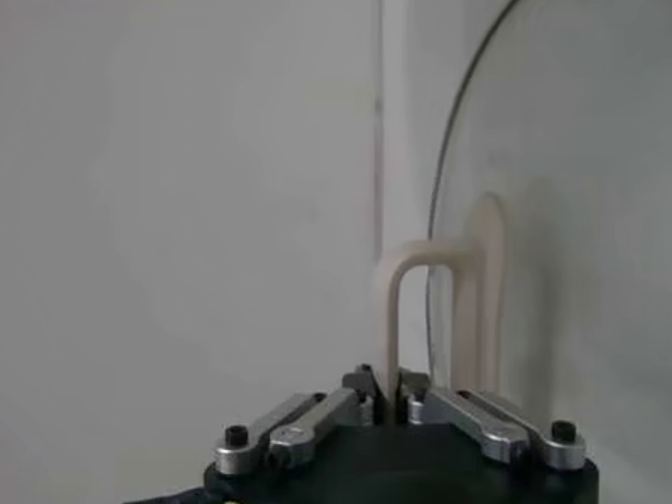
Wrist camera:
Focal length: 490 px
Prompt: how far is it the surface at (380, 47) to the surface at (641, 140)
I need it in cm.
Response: Around 38 centimetres.

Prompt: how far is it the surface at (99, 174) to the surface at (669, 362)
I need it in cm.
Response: Around 47 centimetres.

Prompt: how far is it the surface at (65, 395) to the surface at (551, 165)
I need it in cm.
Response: Around 50 centimetres.

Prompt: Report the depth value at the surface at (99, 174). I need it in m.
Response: The camera is 0.47 metres from the surface at (99, 174).

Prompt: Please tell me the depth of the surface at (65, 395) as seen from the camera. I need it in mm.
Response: Depth: 496 millimetres.

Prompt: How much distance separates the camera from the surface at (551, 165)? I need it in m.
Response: About 0.19 metres from the camera.

